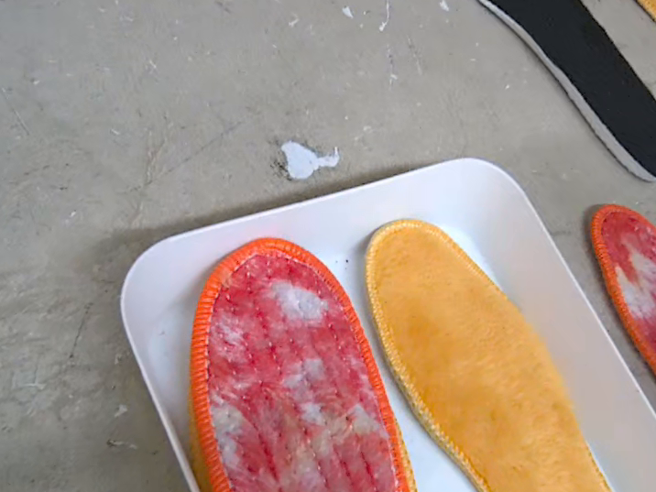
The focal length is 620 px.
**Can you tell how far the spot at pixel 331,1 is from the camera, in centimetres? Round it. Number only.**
38

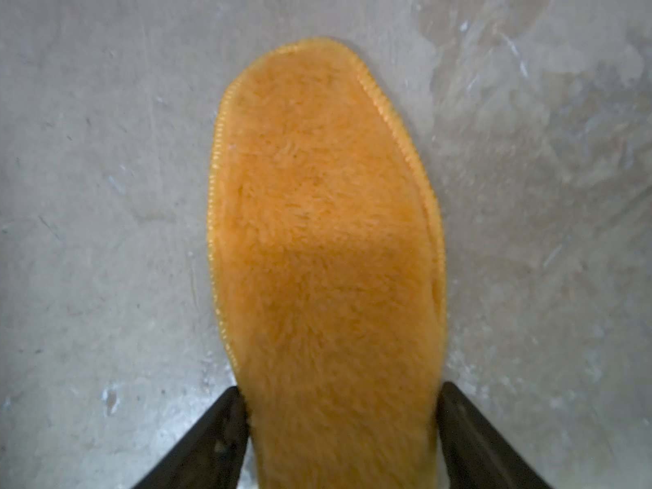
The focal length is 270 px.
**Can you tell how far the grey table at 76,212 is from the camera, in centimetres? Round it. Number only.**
10

